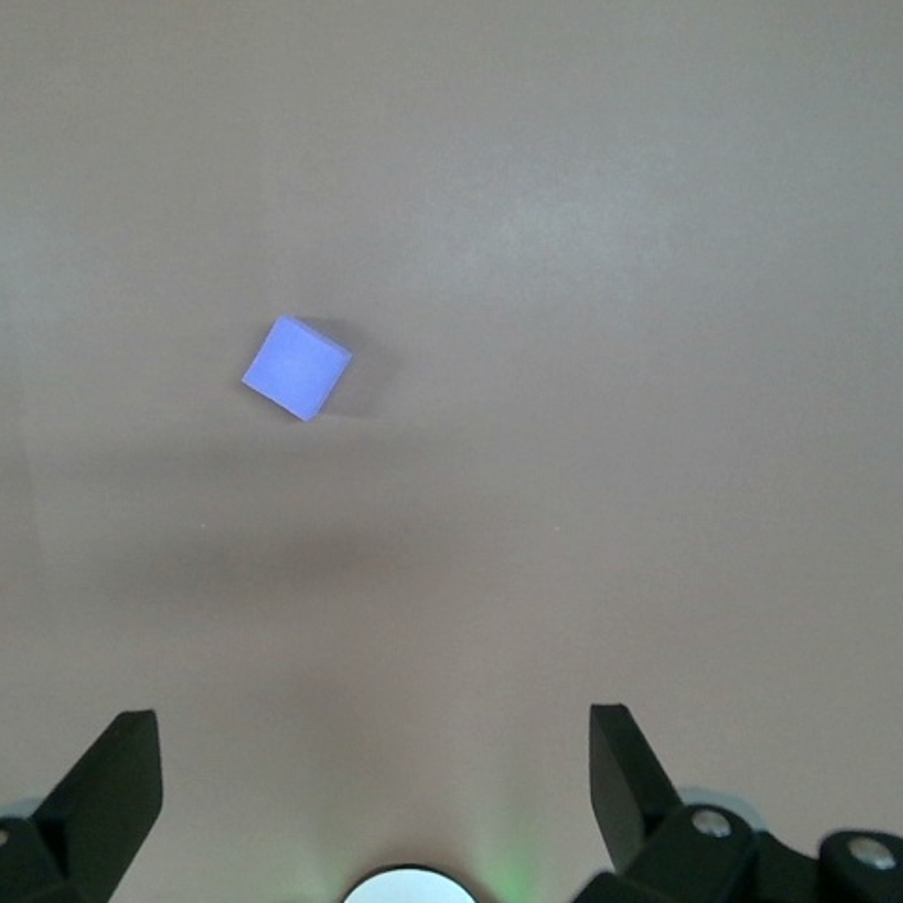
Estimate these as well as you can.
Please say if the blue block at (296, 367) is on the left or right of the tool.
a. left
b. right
a. left
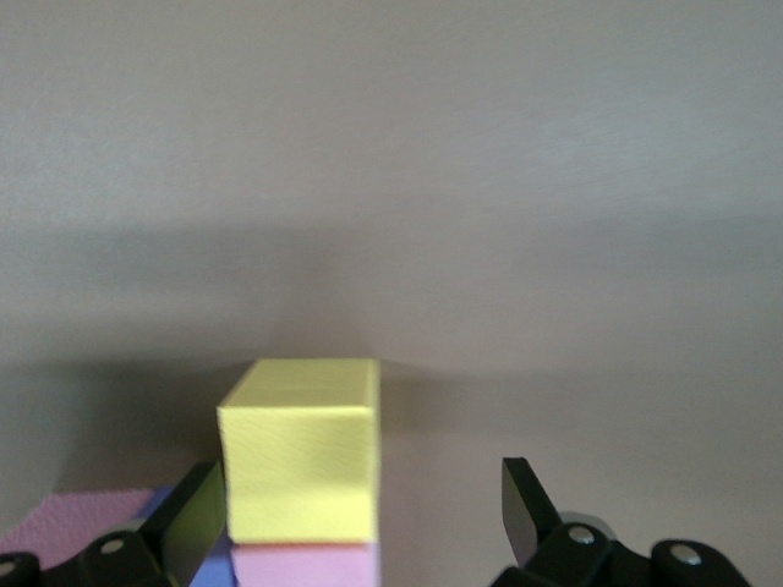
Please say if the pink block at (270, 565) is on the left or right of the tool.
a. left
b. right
a. left
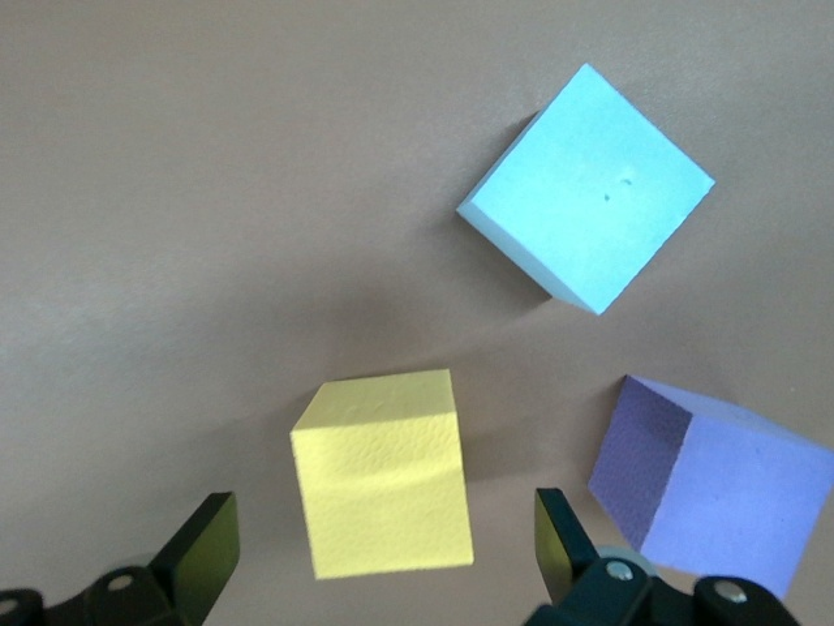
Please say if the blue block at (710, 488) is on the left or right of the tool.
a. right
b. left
a. right
